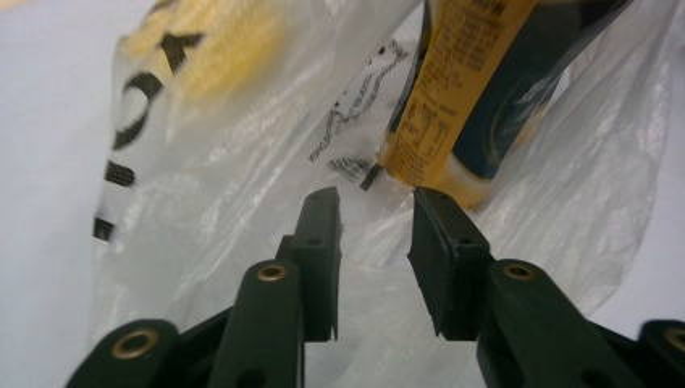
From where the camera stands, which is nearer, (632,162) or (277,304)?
(277,304)

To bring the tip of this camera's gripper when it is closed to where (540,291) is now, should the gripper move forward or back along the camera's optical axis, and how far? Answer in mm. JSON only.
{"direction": "back", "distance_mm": 51}

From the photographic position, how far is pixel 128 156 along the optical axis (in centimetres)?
17.9

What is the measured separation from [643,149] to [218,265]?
0.855ft

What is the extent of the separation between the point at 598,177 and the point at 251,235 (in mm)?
197

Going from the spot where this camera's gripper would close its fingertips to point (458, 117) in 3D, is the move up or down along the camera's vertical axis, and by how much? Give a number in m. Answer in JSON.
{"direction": "up", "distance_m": 0.035}

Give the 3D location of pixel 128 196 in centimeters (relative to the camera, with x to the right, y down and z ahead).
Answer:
(-10.3, 0.1, 16.8)

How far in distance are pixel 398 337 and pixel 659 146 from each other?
0.714ft

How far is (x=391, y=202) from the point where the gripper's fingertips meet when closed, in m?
0.066

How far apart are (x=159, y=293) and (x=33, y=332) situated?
0.048 m

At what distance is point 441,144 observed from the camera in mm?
135

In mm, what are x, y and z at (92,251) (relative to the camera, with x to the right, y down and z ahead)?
(-110, 25, 154)

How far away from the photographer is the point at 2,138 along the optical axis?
0.599 ft

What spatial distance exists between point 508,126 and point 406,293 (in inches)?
3.22

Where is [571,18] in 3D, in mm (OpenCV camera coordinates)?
(58, -45, 89)

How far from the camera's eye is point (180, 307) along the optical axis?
135 mm

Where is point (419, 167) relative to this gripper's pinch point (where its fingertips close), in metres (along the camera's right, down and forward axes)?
(0.023, -0.019, 0.034)

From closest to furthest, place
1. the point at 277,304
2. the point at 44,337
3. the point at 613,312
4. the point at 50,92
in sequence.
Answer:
the point at 277,304 < the point at 44,337 < the point at 613,312 < the point at 50,92

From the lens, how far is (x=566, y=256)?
17.3cm

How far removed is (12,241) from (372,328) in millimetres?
162

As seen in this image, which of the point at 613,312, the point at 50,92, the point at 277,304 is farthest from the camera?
the point at 50,92

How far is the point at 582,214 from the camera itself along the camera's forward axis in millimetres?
187

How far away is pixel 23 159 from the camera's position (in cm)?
17.6

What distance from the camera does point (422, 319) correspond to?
15.1 cm

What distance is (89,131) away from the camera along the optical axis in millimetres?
190

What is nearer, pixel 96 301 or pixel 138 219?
pixel 96 301

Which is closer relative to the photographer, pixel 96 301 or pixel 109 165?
pixel 96 301
